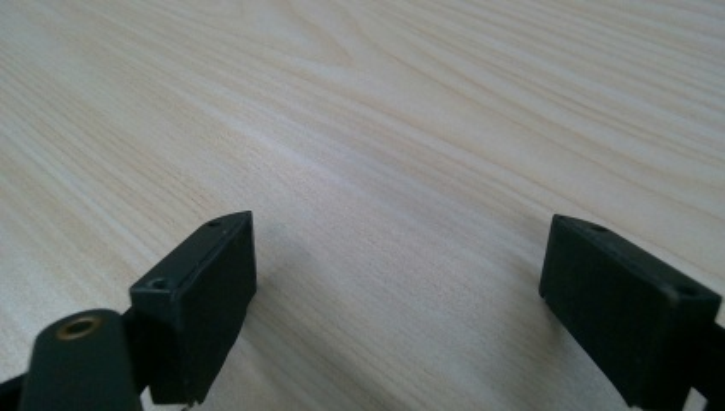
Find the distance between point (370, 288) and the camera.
4.1 in, roughly.

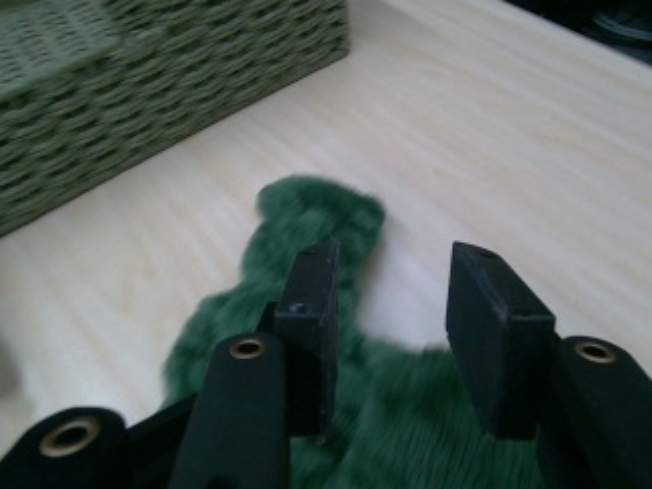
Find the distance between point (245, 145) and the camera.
11.5 in, roughly.

